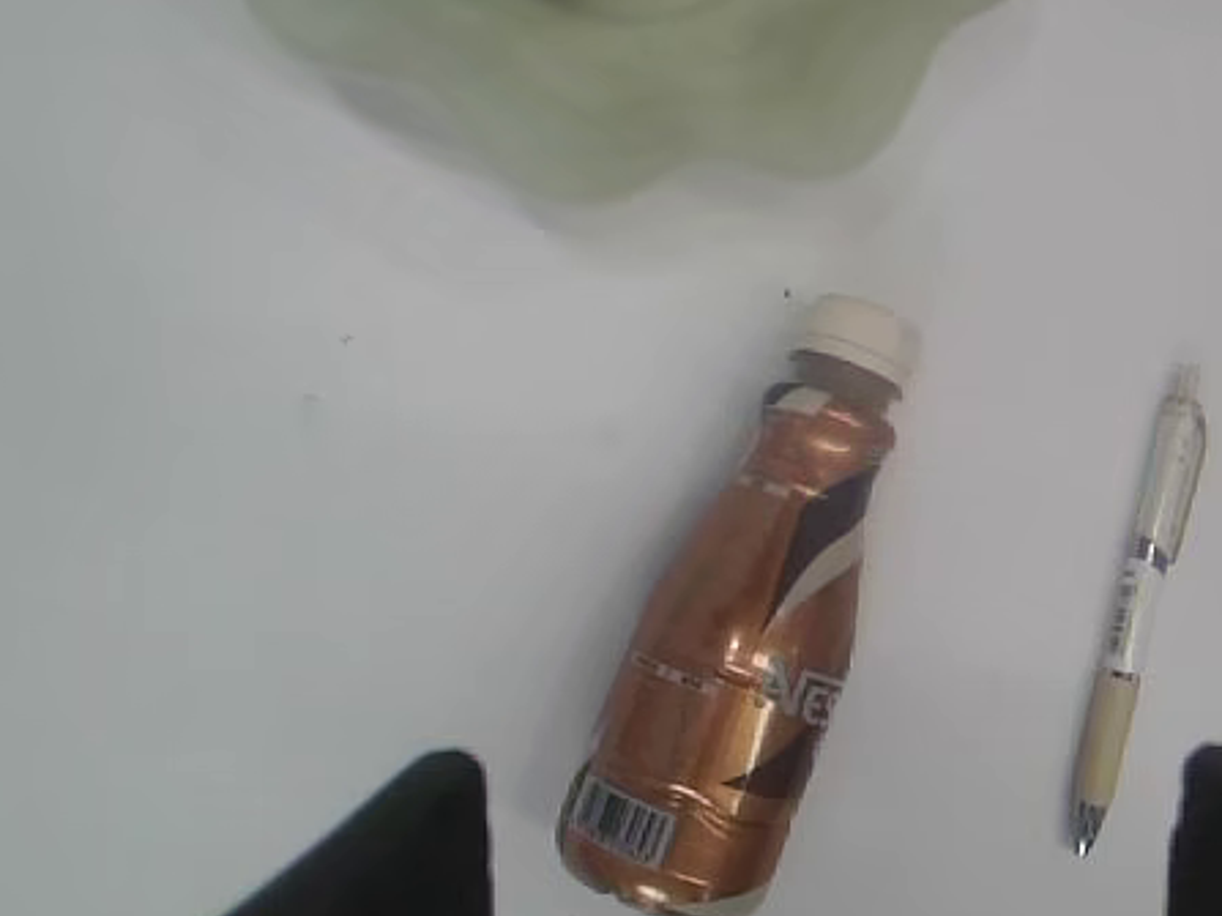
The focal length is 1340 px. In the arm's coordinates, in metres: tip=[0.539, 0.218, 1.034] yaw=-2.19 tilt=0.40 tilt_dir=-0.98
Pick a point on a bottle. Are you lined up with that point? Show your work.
Bottle: at (687, 788)
Where the gripper would land: (690, 622)
Offset right in the picture ≈ 0.000 m
Offset up in the picture ≈ -0.039 m
Picture right, in the arm's axes = (cos(yaw), sin(yaw)) = (cos(-2.19), sin(-2.19)) = (-0.580, -0.814)
Picture up, in the arm's axes = (-sin(yaw), cos(yaw)) = (0.814, -0.580)
Move = offset right · picture right + offset up · picture up = 0.000 · (-0.580, -0.814) + (-0.039) · (0.814, -0.580) = (-0.032, 0.023) m
New position = tip + move = (0.539, 0.218) + (-0.032, 0.023) = (0.507, 0.241) m
Length of the move = √((-0.032)² + 0.023²) = 0.039 m
Lined up (within 0.02 m)? 0.039 ≥ 0.02, so no
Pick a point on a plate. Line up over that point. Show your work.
Plate: at (766, 31)
Where the gripper would land: (690, 622)
Offset right in the picture ≈ 0.023 m
Offset up in the picture ≈ 0.166 m
Picture right, in the arm's axes = (cos(yaw), sin(yaw)) = (cos(-2.19), sin(-2.19)) = (-0.580, -0.814)
Picture up, in the arm's axes = (-sin(yaw), cos(yaw)) = (0.814, -0.580)
Move = offset right · picture right + offset up · picture up = 0.023 · (-0.580, -0.814) + 0.166 · (0.814, -0.580) = (0.122, -0.115) m
New position = tip + move = (0.539, 0.218) + (0.122, -0.115) = (0.661, 0.103) m
Length of the move = √(0.122² + (-0.115)²) = 0.168 m
Lined up already (within 0.02 m)? 0.168 ≥ 0.02, so no
